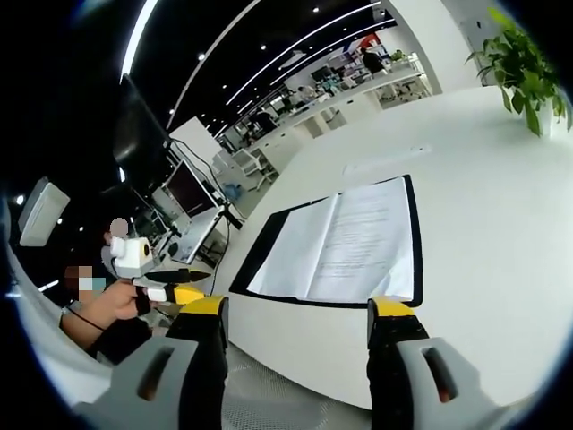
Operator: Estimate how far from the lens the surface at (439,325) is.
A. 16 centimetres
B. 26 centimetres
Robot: A
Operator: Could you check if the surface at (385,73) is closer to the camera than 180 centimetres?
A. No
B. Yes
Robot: A
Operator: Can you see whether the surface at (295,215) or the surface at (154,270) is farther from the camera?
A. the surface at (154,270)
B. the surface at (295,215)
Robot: B
